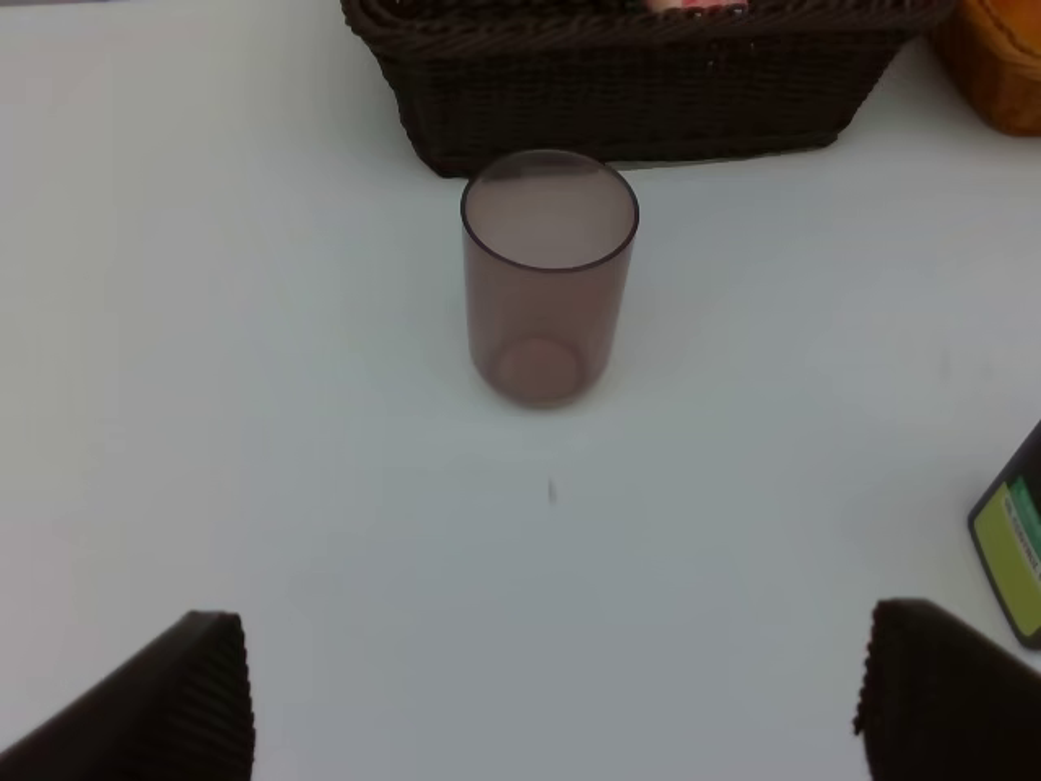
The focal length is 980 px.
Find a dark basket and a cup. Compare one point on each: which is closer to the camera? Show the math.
Dark basket: pixel (605, 80), depth ≈ 47.4 cm
Cup: pixel (550, 218), depth ≈ 39.9 cm
Depths: 39.9 < 47.4
Closer to the camera: cup
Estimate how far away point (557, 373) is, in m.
0.409
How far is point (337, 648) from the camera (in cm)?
36.3
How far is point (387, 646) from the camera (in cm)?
36.5
